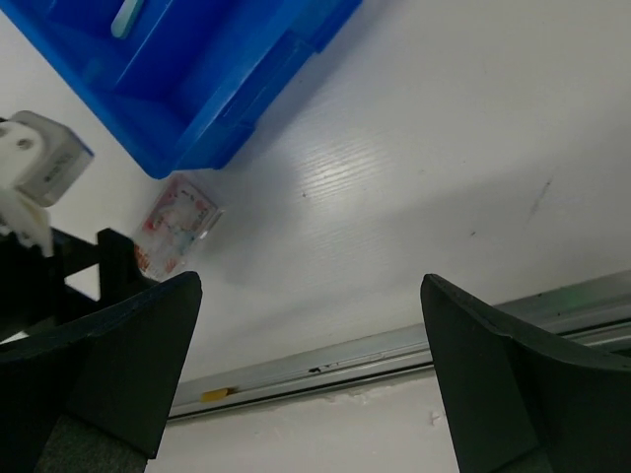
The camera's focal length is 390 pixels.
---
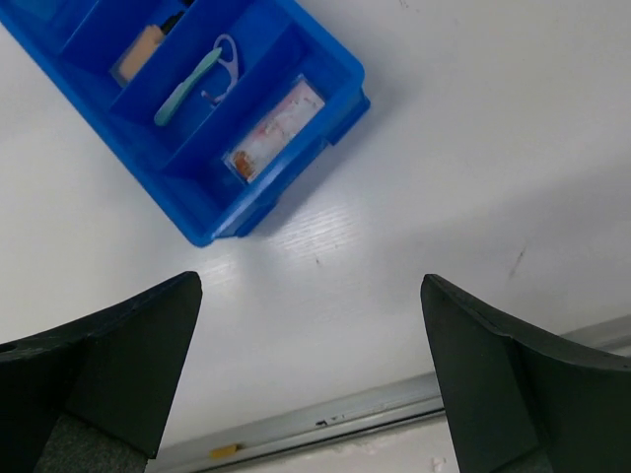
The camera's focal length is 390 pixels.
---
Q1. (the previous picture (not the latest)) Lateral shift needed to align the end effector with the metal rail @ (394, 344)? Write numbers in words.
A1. Sixty-seven millimetres right.

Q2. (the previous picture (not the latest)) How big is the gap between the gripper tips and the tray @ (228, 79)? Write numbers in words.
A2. One hundred sixty-six millimetres.

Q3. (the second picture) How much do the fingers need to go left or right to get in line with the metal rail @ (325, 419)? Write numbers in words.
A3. Seven millimetres right.

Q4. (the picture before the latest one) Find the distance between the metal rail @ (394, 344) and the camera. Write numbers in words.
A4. Three hundred thirty-six millimetres.

